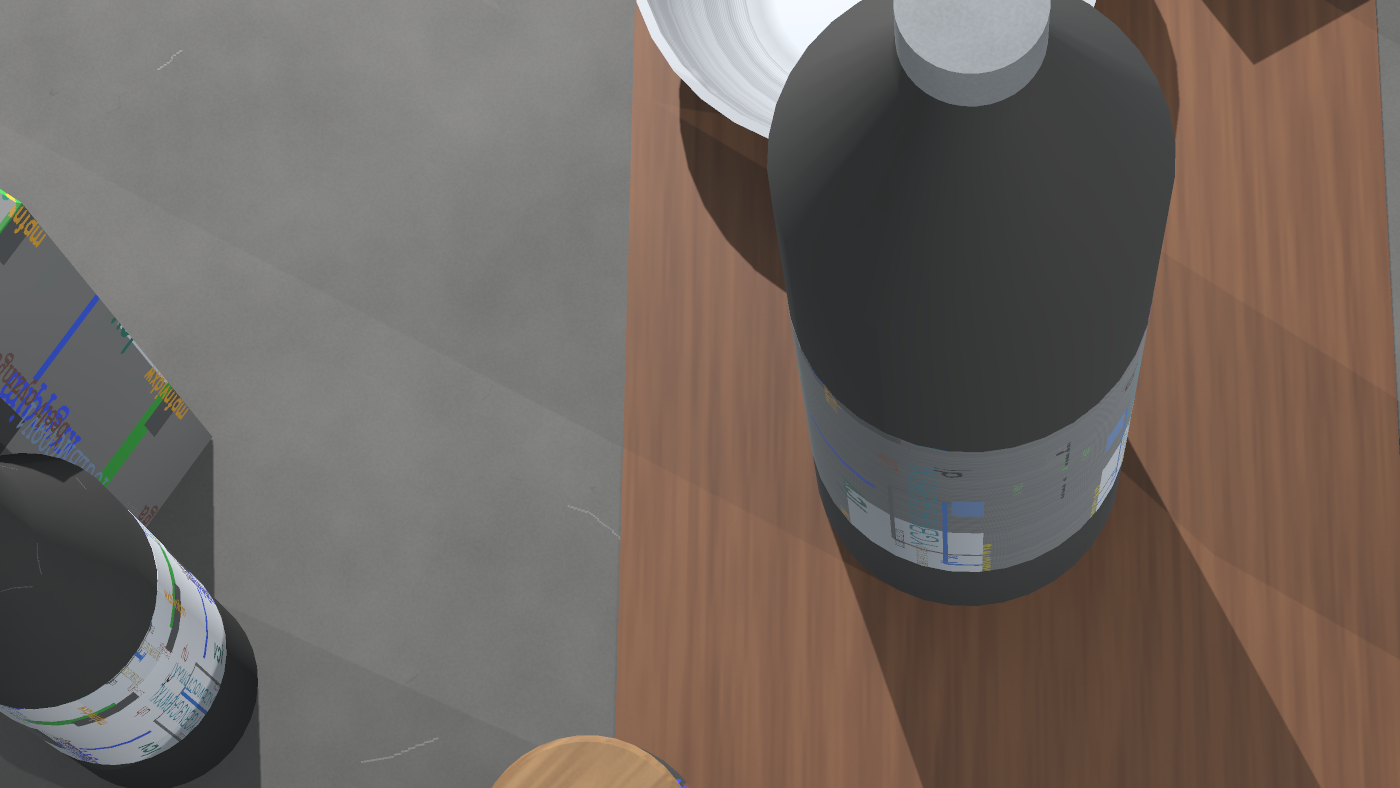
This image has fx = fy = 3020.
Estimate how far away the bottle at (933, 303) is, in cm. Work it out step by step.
Actual size ≈ 8.1 cm
Edge pixels: (788, 303), (1151, 303)
Size in pixels = 1151 - 788 = 363 px
Depth = focal length · actual size / size in pixels = 3020 · 8.1 / 363 = 67.4 cm
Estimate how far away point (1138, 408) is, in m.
0.874
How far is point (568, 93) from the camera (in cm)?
91.9
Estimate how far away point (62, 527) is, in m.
0.716
